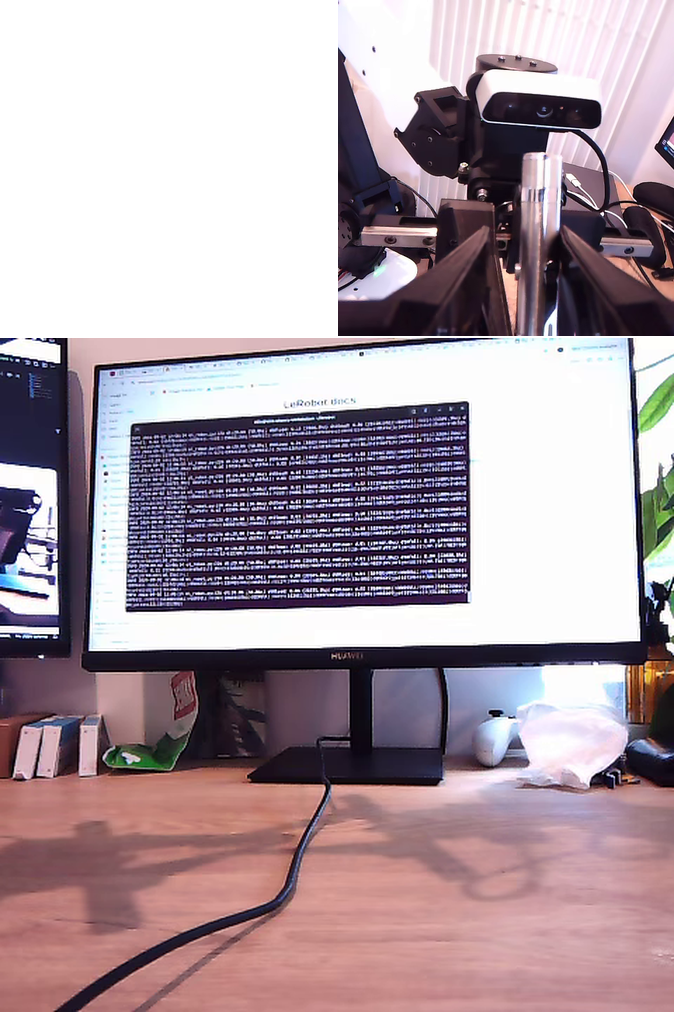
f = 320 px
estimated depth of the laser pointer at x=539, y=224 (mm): 110
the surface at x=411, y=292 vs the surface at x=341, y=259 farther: surface at x=341, y=259
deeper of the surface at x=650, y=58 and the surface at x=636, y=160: surface at x=636, y=160
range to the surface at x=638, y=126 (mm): 924
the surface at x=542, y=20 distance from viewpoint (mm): 843
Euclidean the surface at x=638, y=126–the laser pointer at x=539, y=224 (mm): 909
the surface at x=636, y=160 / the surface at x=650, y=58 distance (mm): 304
